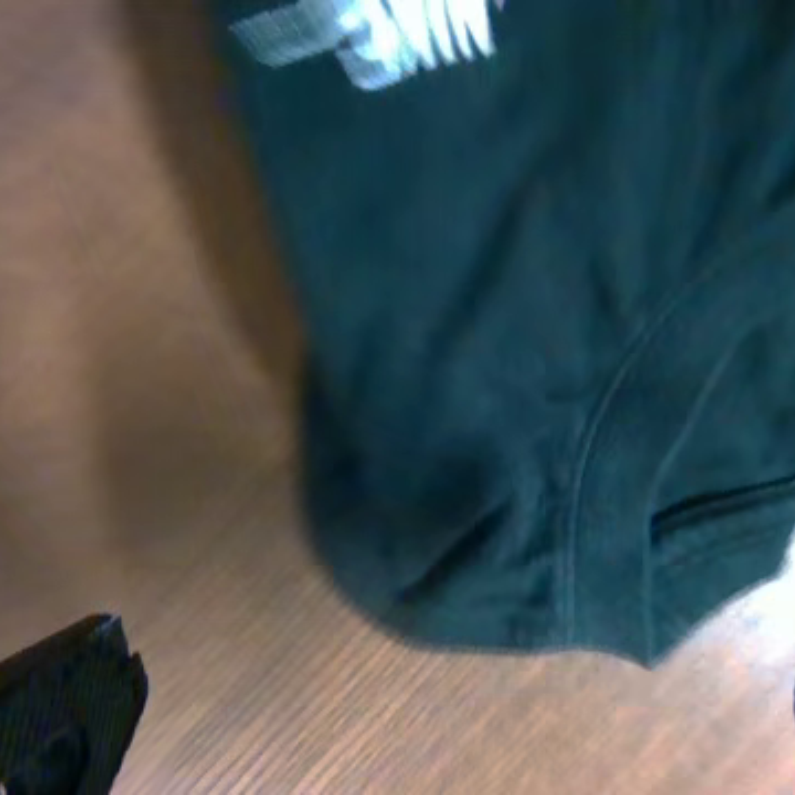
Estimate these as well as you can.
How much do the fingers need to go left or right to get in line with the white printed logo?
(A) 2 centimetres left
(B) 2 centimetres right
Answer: A
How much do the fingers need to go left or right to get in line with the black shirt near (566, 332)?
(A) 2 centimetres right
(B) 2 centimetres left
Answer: A
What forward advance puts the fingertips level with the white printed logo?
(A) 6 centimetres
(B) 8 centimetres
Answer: B
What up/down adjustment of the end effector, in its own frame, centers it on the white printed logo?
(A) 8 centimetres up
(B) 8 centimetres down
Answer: A
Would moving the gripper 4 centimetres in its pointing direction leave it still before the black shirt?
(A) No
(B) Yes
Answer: B
